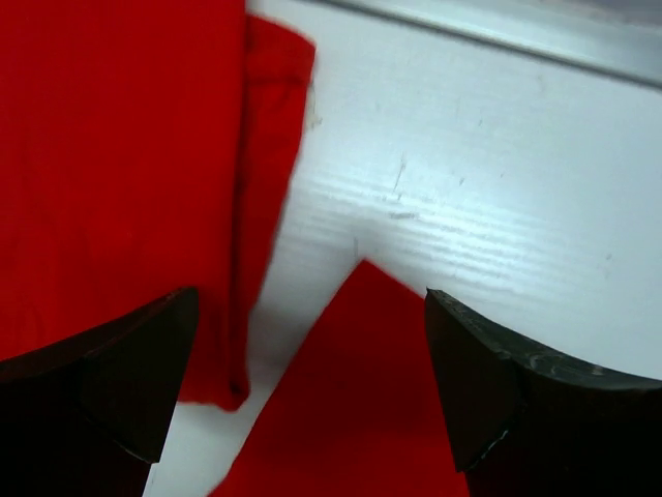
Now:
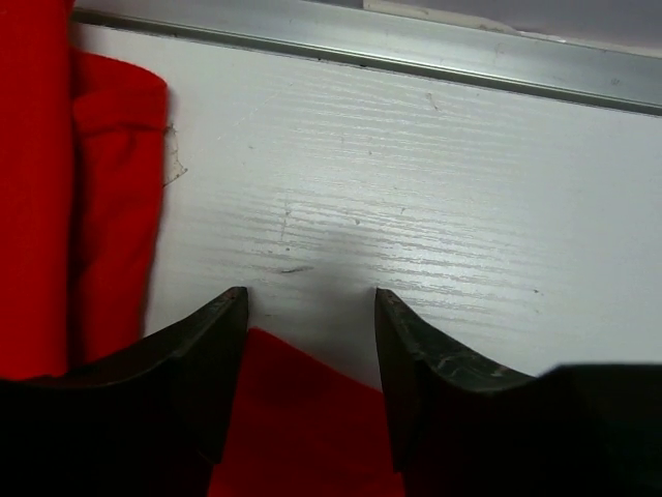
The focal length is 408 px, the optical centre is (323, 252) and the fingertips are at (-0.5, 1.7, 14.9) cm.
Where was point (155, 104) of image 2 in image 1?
[307, 63]
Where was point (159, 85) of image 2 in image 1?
[311, 47]
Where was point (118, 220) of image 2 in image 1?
[267, 156]
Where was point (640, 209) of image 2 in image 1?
out of view
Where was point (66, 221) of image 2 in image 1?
[235, 152]
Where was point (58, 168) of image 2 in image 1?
[232, 109]
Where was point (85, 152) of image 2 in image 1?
[250, 99]
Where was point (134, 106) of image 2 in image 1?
[291, 63]
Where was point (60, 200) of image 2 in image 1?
[231, 135]
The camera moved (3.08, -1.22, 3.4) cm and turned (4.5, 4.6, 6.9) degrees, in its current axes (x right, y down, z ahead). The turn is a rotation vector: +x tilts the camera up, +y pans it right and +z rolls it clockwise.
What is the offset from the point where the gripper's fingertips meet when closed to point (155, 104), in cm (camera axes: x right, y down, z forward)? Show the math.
Match in image 1: (307, 63)
Lens distortion: small
Corrected for the turn = (307, 63) rotated by (-4.5, -4.6, -6.9) degrees = (255, 104)
Disparity in x = 255 − 155 = 100 px
Pixels from centre = 255 − 323 = -68 px
Depth = (focal length × move right − pixels from centre × move ahead) ÷ disparity = (408 × 3.08 − (-68) × 3.4) ÷ 100 = (1256.64 − (-231.2)) ÷ 100 = 1487.84 ÷ 100 = 14.9 cm
Right of the camera = (x − centre x) × depth ÷ focal length = (155 − 323) × 14.9 ÷ 408 = -6.1 cm
Down from the camera = (y − centre y) × depth ÷ focal length = (104 − 252) × 14.9 ÷ 408 = -5.4 cm
Offset = (right, down, depth) − fingertips = (-6.1, -5.4, 14.9) − (-0.5, 1.7, 14.9) = (-5.6, -7.1, 0.0) cm
If I closed now, would that point be between the fingertips? no
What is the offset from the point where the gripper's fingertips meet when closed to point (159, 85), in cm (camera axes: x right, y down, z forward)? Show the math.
Match in image 1: (311, 47)
Lens distortion: small
Corrected for the turn = (311, 47) rotated by (-4.5, -4.6, -6.9) degrees = (257, 89)
Disparity in x = 257 − 159 = 98 px
Pixels from centre = 257 − 323 = -66 px
Depth = (focal length × move right − pixels from centre × move ahead) ÷ disparity = (408 × 3.08 − (-66) × 3.4) ÷ 98 = (1256.64 − (-224.4)) ÷ 98 = 1481.04 ÷ 98 = 15.1 cm
Right of the camera = (x − centre x) × depth ÷ focal length = (159 − 323) × 15.1 ÷ 408 = -6.1 cm
Down from the camera = (y − centre y) × depth ÷ focal length = (85 − 252) × 15.1 ÷ 408 = -6.2 cm
Offset = (right, down, depth) − fingertips = (-6.1, -6.2, 15.1) − (-0.5, 1.7, 14.9) = (-5.6, -7.9, 0.2) cm
If I closed now, would that point be between the fingertips? no
